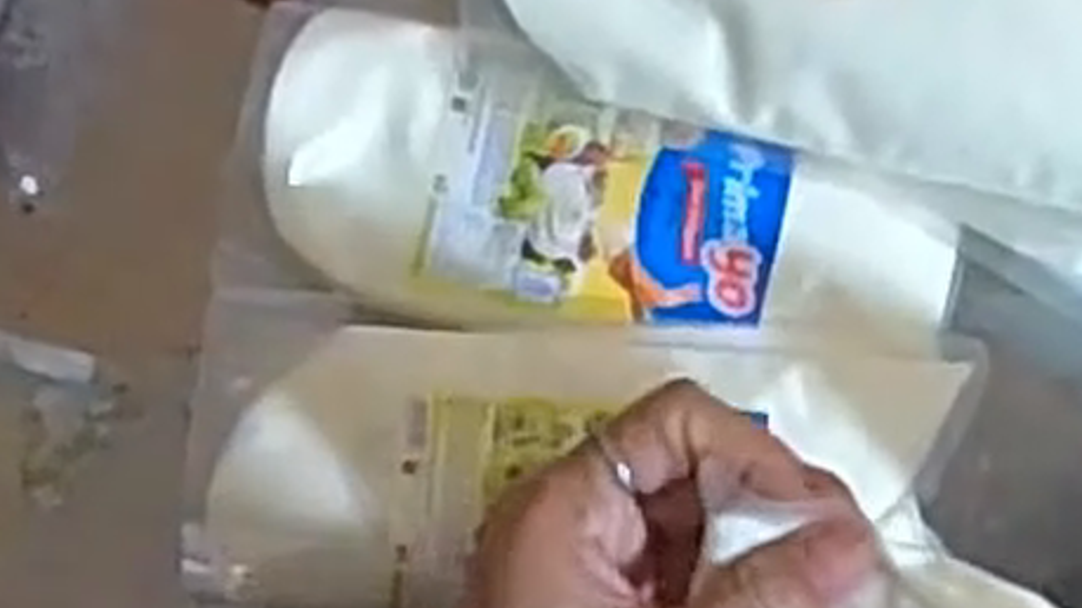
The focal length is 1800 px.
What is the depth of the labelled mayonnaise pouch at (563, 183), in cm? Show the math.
Edges: (257, 114), (936, 342)
Physical span ≈ 24.7 cm
Apparent span = √((936 − 257)² + (342 − 114)²) = 716 px
Depth = focal length × physical span ÷ apparent span = 1800 × 24.7 ÷ 716 = 62.1 cm
